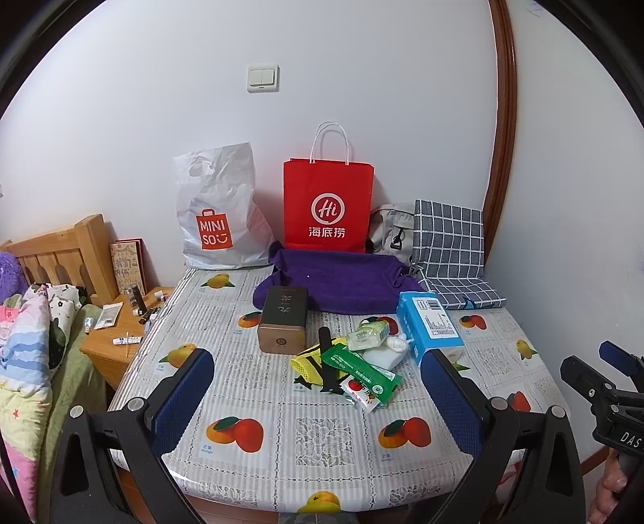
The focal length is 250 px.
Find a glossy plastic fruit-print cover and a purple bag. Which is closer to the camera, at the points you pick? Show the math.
Glossy plastic fruit-print cover: pixel (322, 435), depth ≈ 30.0 cm
Purple bag: pixel (342, 282), depth ≈ 61.7 cm
Depths: 30.0 < 61.7
Answer: glossy plastic fruit-print cover
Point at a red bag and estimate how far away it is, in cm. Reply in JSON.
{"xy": [327, 210], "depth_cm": 62.2}
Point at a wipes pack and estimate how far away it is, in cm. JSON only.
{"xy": [364, 369], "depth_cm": 36.1}
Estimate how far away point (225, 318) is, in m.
0.49
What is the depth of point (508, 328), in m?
0.49
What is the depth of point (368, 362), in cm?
37.4
